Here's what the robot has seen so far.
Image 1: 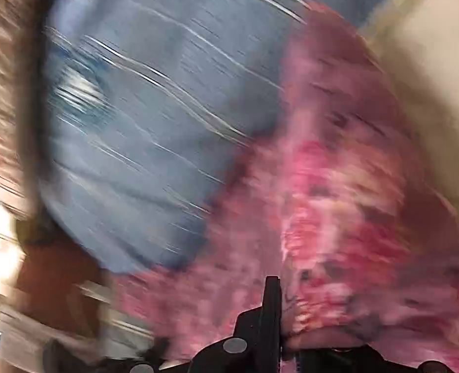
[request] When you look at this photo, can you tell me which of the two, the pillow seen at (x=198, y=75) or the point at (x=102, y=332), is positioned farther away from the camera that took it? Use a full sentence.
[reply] Of the pillow seen at (x=198, y=75) and the point at (x=102, y=332), the one sitting further away is the point at (x=102, y=332).
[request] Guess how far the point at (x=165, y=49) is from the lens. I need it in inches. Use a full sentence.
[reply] The estimated depth of the point at (x=165, y=49) from the camera is 12.5 inches.
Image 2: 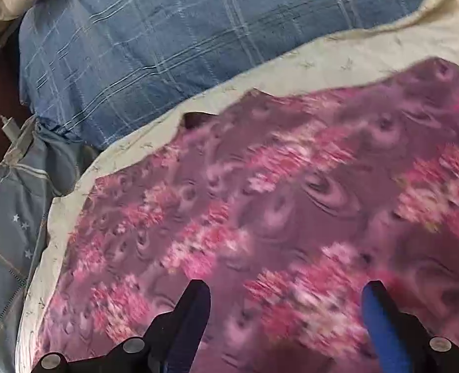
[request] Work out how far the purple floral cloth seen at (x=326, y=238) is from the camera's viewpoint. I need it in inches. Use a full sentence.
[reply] From the lens, the purple floral cloth seen at (x=326, y=238) is about 5.8 inches away.
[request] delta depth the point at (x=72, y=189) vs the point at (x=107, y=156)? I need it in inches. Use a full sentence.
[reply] From the camera, the point at (x=72, y=189) is more distant than the point at (x=107, y=156) by 3.2 inches.
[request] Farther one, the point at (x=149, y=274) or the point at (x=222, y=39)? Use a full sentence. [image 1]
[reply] When the point at (x=149, y=274) and the point at (x=222, y=39) are compared by camera distance, the farther is the point at (x=149, y=274).
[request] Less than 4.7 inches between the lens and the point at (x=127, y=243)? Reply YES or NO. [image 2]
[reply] NO
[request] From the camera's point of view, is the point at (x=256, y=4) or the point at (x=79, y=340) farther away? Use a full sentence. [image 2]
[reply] Of the pair the point at (x=79, y=340) and the point at (x=256, y=4), the one farther out is the point at (x=256, y=4).
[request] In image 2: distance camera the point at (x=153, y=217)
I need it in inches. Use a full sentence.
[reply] The depth of the point at (x=153, y=217) is 10.0 inches.
